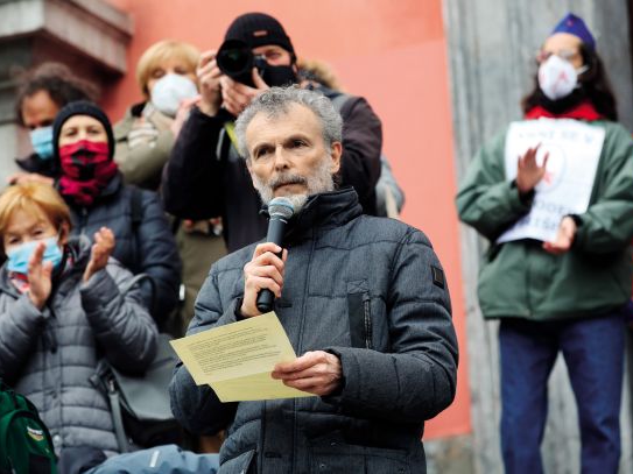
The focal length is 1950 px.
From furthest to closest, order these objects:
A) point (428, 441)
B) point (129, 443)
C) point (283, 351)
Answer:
point (428, 441) > point (129, 443) > point (283, 351)

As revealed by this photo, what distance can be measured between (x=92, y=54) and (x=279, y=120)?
15.5ft

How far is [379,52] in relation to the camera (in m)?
9.52

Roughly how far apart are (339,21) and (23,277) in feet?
10.1

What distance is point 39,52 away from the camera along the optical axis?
9.97 m

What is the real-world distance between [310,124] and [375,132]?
1.27 meters

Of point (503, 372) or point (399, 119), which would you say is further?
point (399, 119)

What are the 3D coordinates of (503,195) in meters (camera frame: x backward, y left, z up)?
(-7.57, -0.72, 0.16)

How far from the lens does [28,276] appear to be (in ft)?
22.6

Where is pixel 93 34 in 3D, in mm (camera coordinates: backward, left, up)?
(-10061, 1146, 1044)

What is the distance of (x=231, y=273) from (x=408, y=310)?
1.80 feet

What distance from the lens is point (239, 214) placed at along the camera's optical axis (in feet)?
21.7

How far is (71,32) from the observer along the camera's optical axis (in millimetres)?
10045

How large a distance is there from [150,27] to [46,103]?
178 centimetres

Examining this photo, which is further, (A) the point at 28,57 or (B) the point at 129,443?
(A) the point at 28,57

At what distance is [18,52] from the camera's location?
9.95m

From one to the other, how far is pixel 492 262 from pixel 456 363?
2672 millimetres

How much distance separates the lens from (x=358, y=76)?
31.3 feet

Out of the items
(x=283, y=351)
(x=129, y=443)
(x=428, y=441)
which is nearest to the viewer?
(x=283, y=351)

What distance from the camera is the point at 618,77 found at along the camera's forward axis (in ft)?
29.7

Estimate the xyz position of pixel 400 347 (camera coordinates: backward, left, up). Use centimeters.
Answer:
(-505, -22, -29)

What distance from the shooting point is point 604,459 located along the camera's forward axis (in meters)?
7.27

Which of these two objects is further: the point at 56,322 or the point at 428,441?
the point at 428,441
